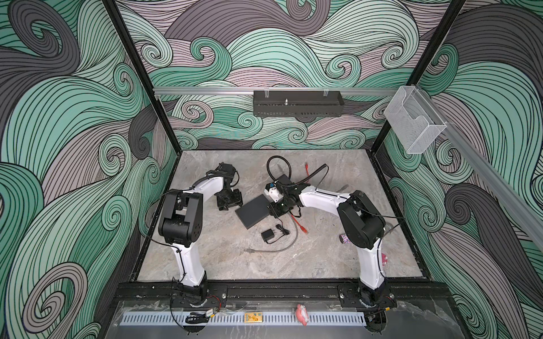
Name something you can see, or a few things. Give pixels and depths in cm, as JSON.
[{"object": "pink toy on duct", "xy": [302, 314], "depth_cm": 66.9}, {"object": "black base rail", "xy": [220, 294], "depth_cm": 74.7}, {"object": "white slotted cable duct", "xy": [128, 318], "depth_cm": 70.8}]
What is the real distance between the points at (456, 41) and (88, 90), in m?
1.282
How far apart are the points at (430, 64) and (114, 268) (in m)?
1.494
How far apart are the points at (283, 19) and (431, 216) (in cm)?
99.1
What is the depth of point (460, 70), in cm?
73.5
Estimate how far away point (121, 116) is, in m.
0.801
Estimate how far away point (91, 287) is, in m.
0.656
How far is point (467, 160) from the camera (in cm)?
66.7
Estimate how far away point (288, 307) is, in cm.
72.7
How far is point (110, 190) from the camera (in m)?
0.746
